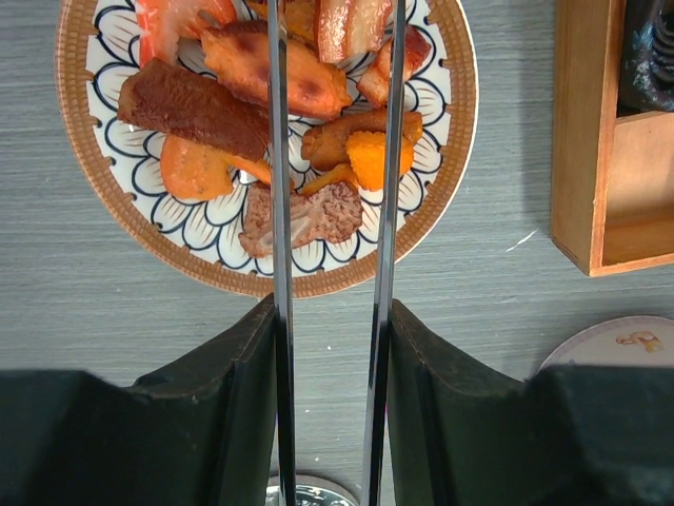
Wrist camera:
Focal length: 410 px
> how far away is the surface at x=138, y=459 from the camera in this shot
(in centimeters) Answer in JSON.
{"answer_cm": 4.7}
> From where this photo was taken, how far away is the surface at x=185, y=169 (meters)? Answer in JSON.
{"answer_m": 0.219}
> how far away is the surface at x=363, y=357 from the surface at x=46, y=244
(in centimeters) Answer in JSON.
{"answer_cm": 24.1}
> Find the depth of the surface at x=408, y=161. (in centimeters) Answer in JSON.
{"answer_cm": 21.5}
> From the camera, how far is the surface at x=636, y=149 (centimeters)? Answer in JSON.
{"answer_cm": 24.6}
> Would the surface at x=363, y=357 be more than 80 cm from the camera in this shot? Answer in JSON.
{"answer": false}
